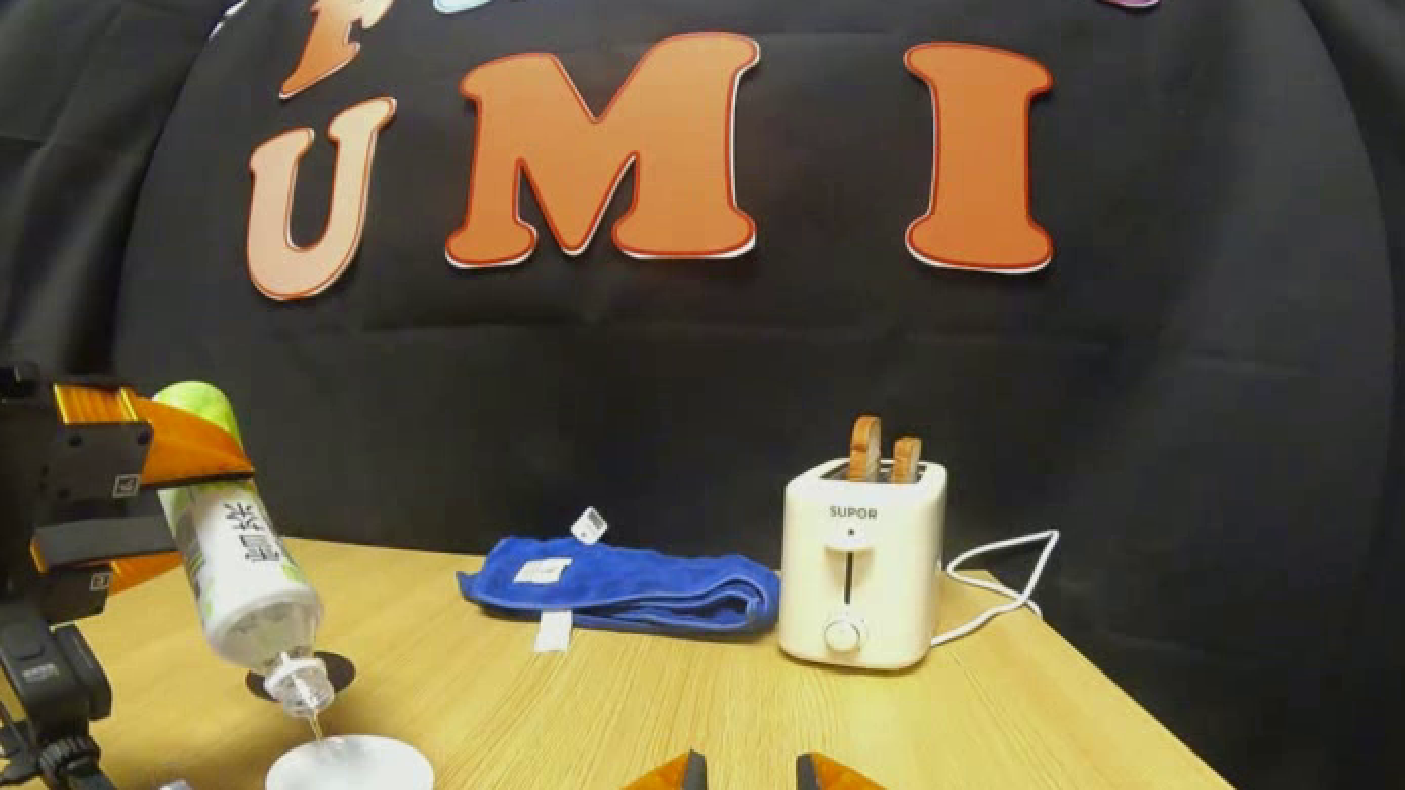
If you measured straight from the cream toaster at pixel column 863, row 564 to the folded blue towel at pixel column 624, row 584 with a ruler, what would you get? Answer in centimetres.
Around 26.5 cm, point to point.

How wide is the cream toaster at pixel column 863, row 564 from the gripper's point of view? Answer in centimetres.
Around 12.4 cm across.

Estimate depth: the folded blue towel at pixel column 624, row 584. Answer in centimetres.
It's roughly 63.0 cm from the lens.

